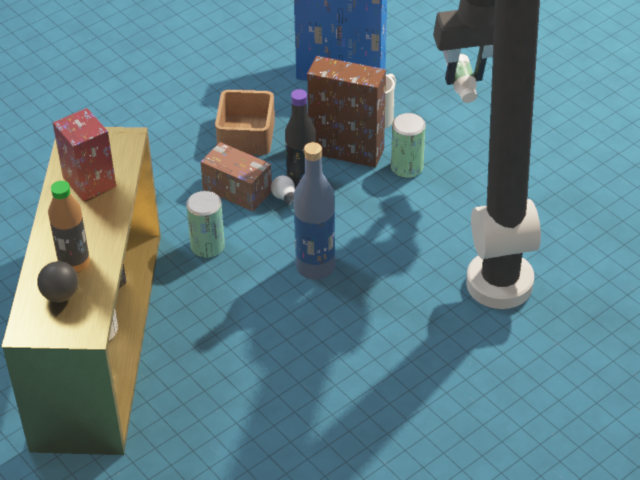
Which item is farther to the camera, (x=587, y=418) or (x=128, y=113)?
(x=128, y=113)

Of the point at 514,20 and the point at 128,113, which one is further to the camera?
the point at 128,113

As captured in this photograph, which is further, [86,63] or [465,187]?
[86,63]

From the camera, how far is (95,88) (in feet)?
10.643

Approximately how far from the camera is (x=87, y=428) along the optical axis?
250.7 centimetres

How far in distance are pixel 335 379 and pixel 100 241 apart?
1.609 feet

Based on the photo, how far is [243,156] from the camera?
297.0 cm

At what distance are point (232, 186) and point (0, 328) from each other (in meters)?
0.533

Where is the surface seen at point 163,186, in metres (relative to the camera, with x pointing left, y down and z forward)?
(0.317, -0.108, 3.024)

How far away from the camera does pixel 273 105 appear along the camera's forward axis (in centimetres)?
311.9

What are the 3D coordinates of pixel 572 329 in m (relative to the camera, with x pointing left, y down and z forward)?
(-0.464, 0.164, 2.743)

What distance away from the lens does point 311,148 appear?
8.695 feet

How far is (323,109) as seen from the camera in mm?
2988

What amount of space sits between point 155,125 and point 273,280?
0.519 m

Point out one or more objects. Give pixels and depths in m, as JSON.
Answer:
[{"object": "bottle", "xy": [465, 80], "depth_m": 2.832}]

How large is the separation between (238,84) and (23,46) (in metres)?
0.508

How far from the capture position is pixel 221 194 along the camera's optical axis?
117.76 inches

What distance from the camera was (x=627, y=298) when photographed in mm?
2795
